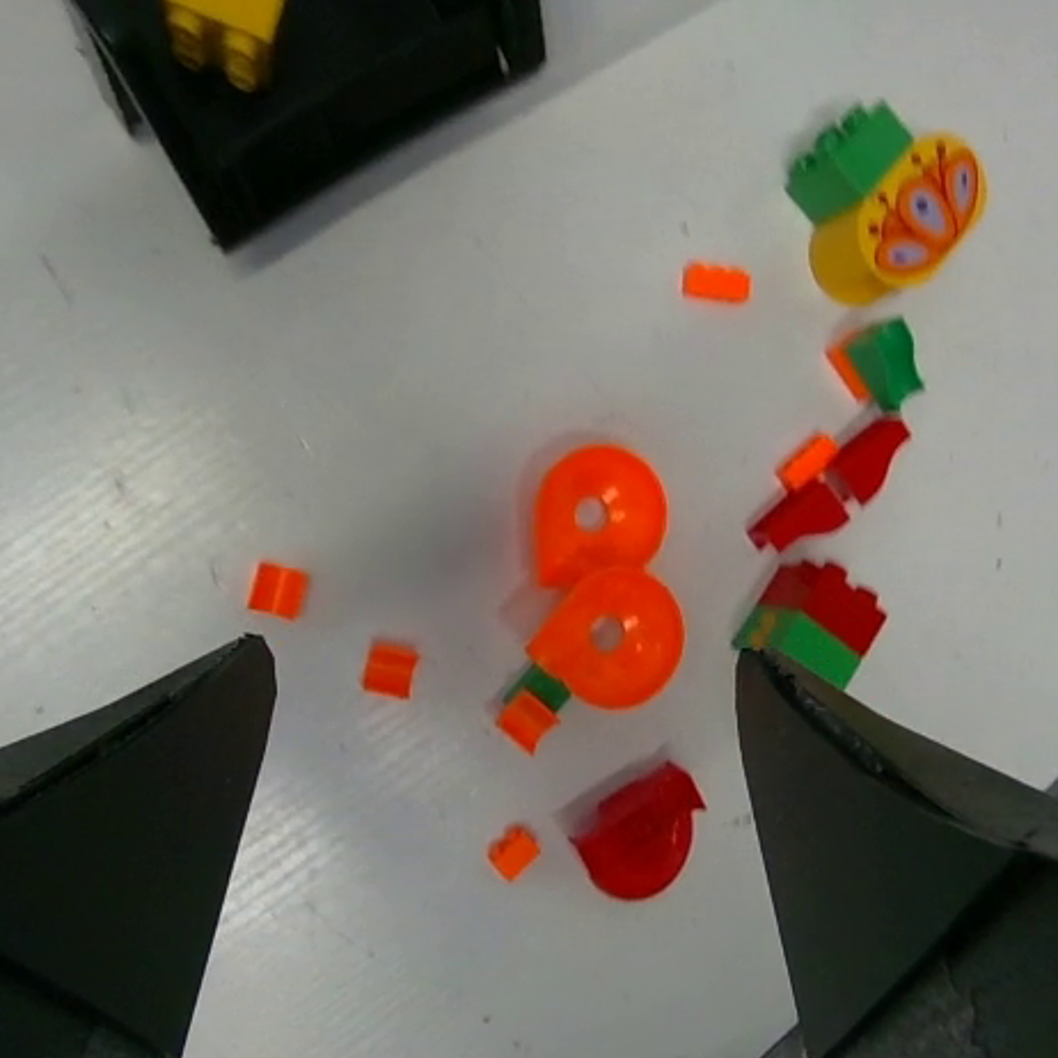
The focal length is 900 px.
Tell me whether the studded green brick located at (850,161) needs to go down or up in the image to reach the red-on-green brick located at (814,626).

down

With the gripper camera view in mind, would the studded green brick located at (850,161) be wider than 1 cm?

Yes

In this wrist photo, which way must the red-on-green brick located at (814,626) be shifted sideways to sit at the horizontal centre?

left

